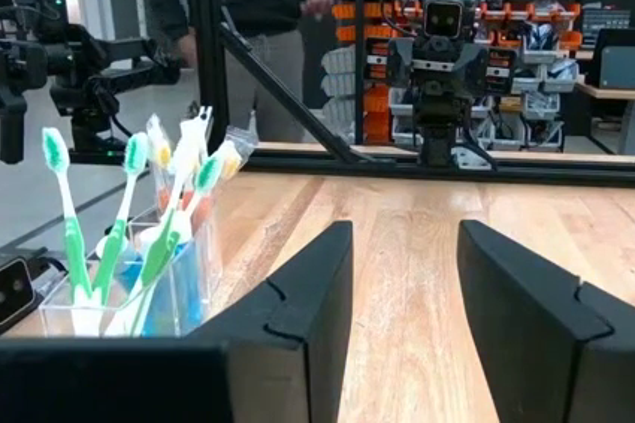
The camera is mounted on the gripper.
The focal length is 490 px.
**Compute the distance between the fingertips and the green toothbrush near <138, 145>. In centimeters, please. Just the number.**
29.5

